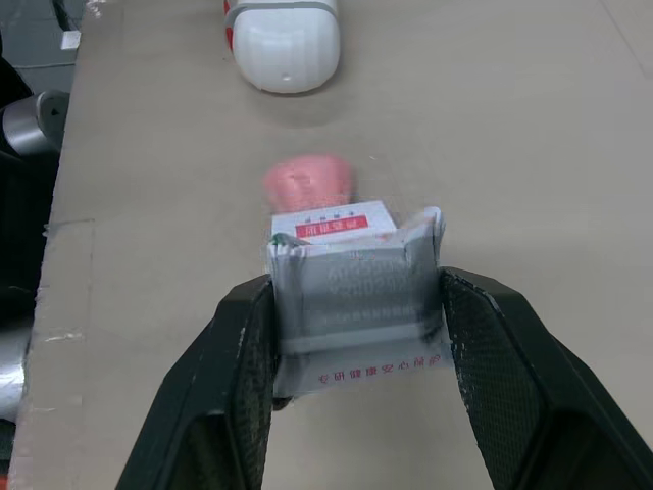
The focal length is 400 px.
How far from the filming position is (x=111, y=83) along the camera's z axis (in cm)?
26.5

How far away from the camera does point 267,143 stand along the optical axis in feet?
0.792

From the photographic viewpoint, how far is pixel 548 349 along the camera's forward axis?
64mm

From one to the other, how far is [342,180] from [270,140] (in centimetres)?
6.0

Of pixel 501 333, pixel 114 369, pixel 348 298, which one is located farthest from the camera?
pixel 114 369

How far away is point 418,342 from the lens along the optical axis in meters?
0.095

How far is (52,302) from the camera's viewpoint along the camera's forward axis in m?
0.200

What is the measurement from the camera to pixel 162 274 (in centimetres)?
20.6

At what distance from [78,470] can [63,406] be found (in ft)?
0.092

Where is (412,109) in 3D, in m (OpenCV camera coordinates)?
(0.052, -0.086, 0.252)

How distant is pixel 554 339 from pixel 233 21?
25.0cm

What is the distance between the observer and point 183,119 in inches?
9.85

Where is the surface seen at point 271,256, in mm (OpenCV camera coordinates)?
(-12, 2, 88)

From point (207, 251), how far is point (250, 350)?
15.0 cm

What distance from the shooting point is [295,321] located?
3.58 inches

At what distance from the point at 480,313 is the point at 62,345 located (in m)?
0.197

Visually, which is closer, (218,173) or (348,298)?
(348,298)

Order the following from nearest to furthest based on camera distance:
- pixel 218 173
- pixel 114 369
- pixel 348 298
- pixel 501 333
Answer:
pixel 501 333, pixel 348 298, pixel 114 369, pixel 218 173

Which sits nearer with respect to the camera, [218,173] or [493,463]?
[493,463]

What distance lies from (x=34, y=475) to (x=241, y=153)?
0.594 ft

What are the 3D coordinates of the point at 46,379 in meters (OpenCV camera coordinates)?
(-0.131, 0.061, 0.184)

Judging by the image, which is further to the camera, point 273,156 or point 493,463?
point 273,156

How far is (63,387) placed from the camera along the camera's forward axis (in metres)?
0.183
